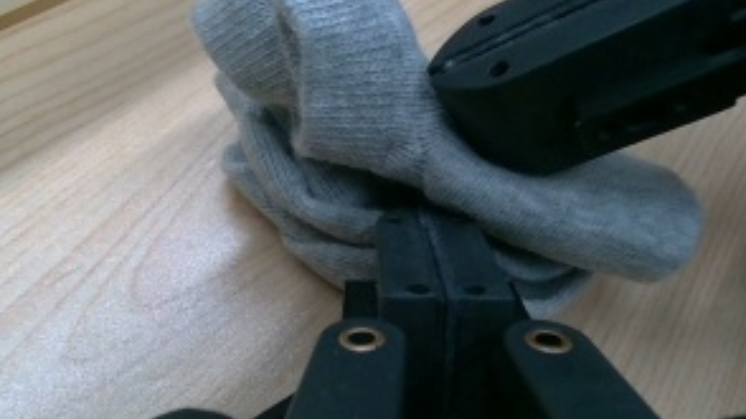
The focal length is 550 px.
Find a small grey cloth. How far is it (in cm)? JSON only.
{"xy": [305, 34], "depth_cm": 7.6}
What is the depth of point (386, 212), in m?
0.09
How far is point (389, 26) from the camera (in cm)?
8.3
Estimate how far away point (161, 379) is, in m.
0.10
